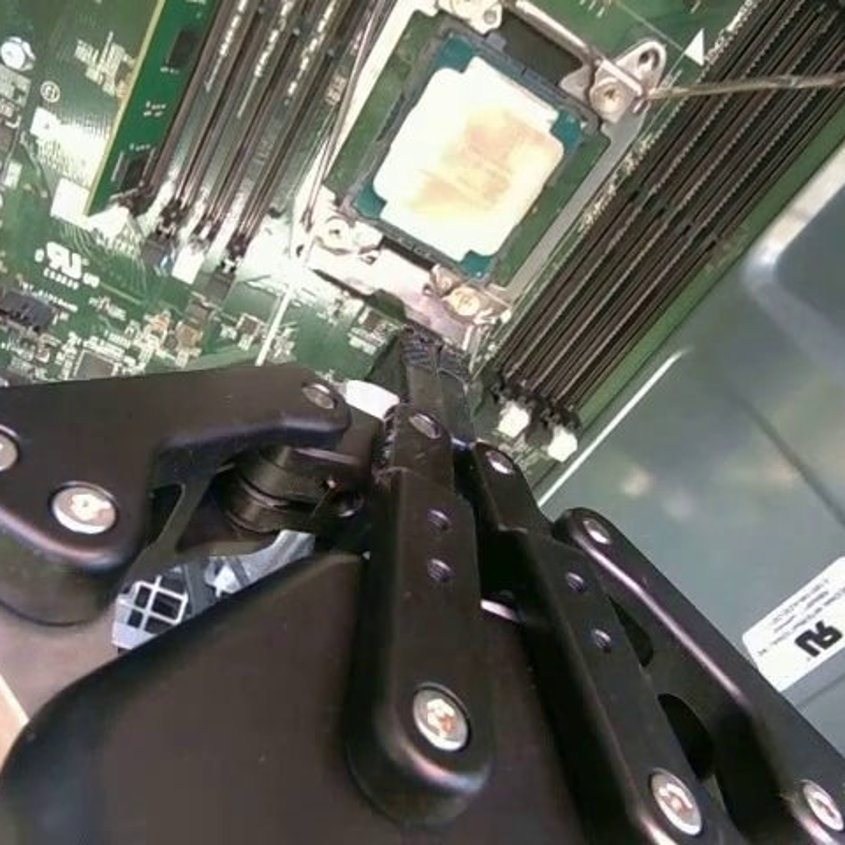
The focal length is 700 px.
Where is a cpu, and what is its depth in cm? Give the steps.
Location: (476, 157)
Edge pixels: (421, 240), (518, 85)
Apparent size = sqrt((518 - 421)^2 + (240 - 85)^2) = 183 px
Physical size ≈ 4.8 cm
Distance from the camera = focal length * physical size / apparent size = 700 * 4.8 / 183 = 18.4 cm
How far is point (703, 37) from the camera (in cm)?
18.3
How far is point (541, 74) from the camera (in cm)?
18.6
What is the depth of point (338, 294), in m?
0.225
